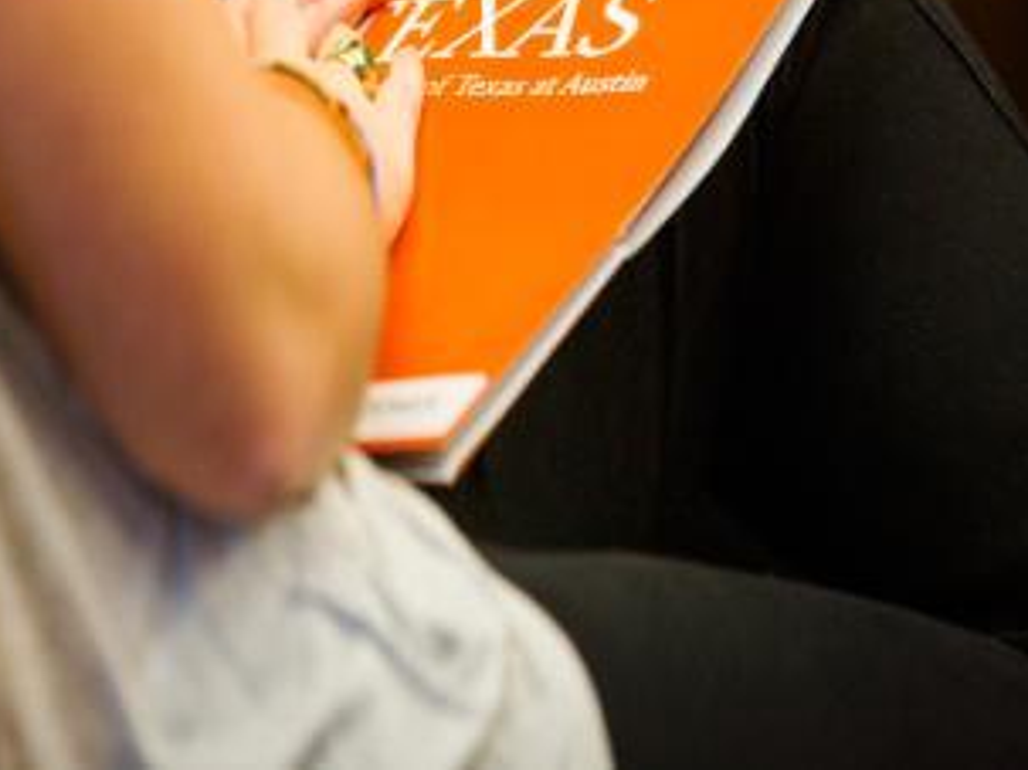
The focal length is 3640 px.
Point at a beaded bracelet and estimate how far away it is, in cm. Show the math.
Pixel: (337, 117)
Edges: (286, 62), (378, 195)
Size in the image = √((378 − 286)² + (195 − 62)²) = 162 px
True size ≈ 4.7 cm
Depth = focal length × true size / size in the image = 3640 × 4.7 / 162 = 105.6 cm
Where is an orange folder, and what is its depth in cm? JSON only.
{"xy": [592, 39], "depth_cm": 124.4}
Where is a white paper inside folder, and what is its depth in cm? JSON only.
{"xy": [687, 167], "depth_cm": 118.7}
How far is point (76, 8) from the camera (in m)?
0.94
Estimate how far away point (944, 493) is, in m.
1.29
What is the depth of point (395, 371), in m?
1.14
